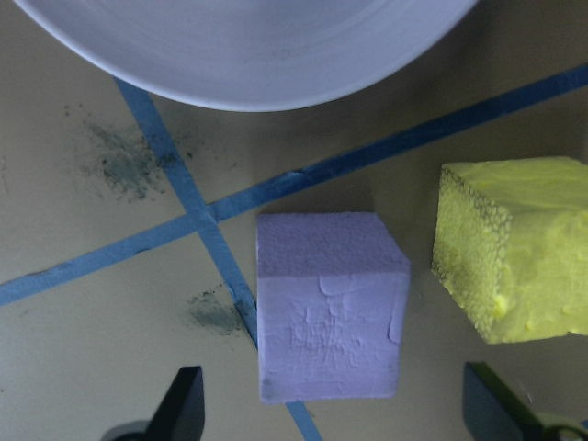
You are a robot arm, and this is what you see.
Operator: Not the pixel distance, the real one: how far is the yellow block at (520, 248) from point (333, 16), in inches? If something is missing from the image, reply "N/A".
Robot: 4.4 inches
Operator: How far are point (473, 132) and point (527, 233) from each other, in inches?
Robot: 2.5 inches
